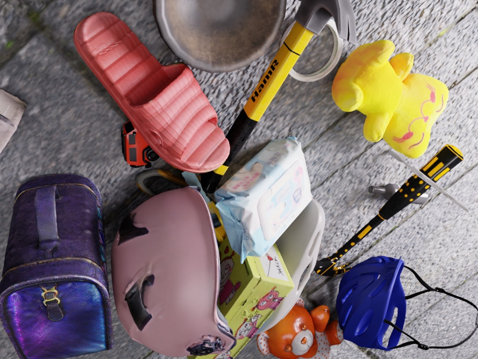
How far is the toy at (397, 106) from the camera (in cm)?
68.2
